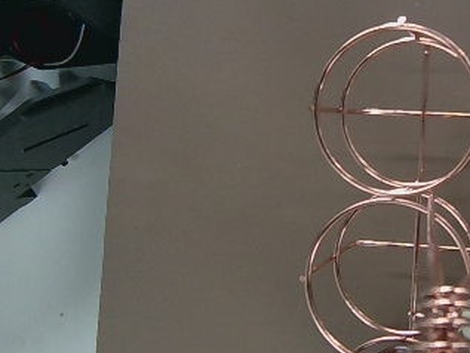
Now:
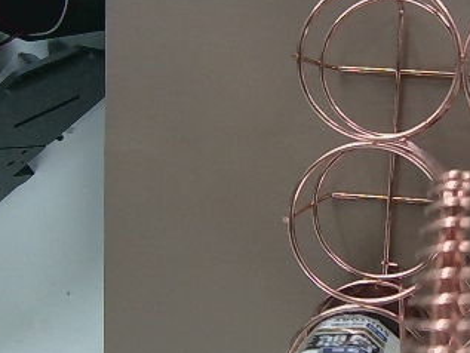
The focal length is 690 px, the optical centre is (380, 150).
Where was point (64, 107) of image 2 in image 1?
[72, 134]
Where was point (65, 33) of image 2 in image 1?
[78, 64]
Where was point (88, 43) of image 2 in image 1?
[99, 75]
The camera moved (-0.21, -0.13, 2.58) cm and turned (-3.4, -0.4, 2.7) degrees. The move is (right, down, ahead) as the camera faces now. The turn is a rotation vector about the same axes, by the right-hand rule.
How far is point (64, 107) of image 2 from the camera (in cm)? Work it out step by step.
Match in image 1: (72, 134)
Lens distortion: small
Corrected for the turn = (72, 134) rotated by (3.4, 0.4, -2.7) degrees = (76, 107)
Disparity in x = 76 - 64 = 12 px
Pixels from centre = 76 - 380 = -304 px
Depth = (focal length * move right - pixels from centre * move ahead) / disparity = (690 * (-0.21) - (-304) * 2.58) / 12 = (-144.9 - (-784.32)) / 12 = 639.42 / 12 = 53.3 cm
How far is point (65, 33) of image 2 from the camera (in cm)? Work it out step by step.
Match in image 1: (78, 64)
Lens distortion: small
Corrected for the turn = (78, 64) rotated by (3.4, 0.4, -2.7) degrees = (76, 37)
Disparity in x = 76 - 65 = 11 px
Pixels from centre = 76 - 380 = -304 px
Depth = (focal length * move right - pixels from centre * move ahead) / disparity = (690 * (-0.21) - (-304) * 2.58) / 11 = (-144.9 - (-784.32)) / 11 = 639.42 / 11 = 58.1 cm
